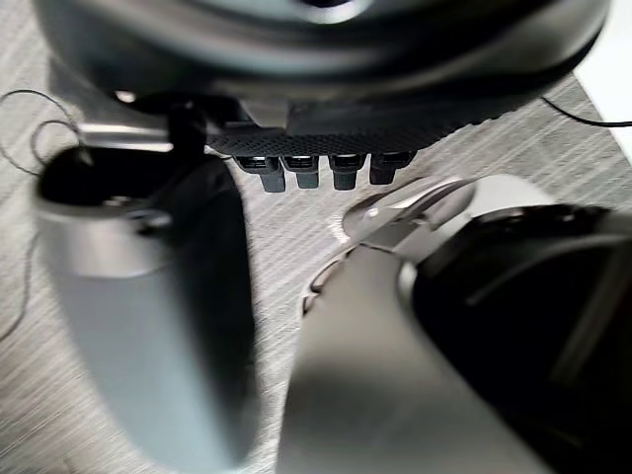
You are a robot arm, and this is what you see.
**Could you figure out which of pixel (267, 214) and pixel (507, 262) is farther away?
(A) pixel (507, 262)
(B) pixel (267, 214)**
(B) pixel (267, 214)

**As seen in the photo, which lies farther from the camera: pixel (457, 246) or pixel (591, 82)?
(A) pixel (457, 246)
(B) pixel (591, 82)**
(B) pixel (591, 82)

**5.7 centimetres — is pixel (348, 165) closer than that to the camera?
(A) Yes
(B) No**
(B) No

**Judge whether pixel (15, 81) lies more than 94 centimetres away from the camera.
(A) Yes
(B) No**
(B) No

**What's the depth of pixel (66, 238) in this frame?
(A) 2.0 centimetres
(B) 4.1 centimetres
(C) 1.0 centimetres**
(B) 4.1 centimetres

